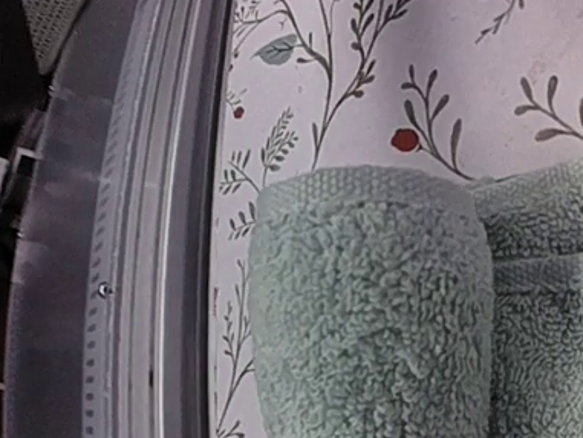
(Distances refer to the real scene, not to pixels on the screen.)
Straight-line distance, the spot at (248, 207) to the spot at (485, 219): 10.8cm.
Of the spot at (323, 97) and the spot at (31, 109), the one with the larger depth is the spot at (323, 97).
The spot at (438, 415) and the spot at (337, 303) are 2.4cm apart.
